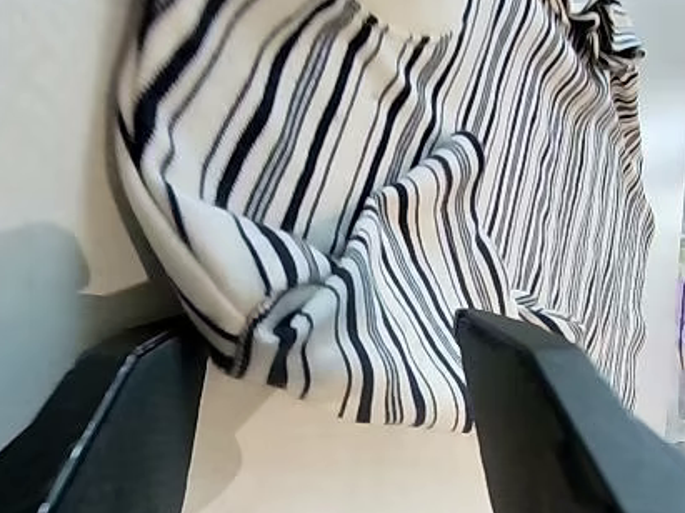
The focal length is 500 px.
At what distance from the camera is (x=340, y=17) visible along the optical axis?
113 mm

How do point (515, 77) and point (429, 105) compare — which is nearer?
point (429, 105)

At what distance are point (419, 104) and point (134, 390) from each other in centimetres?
10.6

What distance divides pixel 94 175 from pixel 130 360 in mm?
31

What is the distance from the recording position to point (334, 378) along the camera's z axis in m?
0.093

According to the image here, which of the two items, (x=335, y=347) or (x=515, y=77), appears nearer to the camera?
(x=335, y=347)

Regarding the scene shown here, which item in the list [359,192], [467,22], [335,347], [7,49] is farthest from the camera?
[467,22]

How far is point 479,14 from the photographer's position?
0.175 meters

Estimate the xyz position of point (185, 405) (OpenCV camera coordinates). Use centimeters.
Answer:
(-2.5, 2.4, 7.9)

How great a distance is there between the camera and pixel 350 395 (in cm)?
9.8

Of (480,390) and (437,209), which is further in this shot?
(437,209)

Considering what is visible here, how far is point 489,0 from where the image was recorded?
18.5 centimetres

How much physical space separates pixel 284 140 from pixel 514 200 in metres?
0.126

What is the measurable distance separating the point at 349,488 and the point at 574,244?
0.187 m

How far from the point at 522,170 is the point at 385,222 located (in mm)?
105

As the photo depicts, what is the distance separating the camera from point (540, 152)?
222 mm

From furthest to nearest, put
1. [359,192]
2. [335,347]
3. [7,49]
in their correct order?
[359,192] > [335,347] > [7,49]

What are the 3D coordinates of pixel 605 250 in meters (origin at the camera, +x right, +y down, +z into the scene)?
(0.161, -0.003, 0.311)

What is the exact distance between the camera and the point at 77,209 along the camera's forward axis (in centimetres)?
7.8

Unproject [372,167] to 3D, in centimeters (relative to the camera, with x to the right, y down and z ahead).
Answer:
(0.7, -2.1, 12.3)

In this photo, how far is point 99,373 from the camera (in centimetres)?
6.5

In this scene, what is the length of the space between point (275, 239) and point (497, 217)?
0.394ft

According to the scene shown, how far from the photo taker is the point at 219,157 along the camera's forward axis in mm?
90
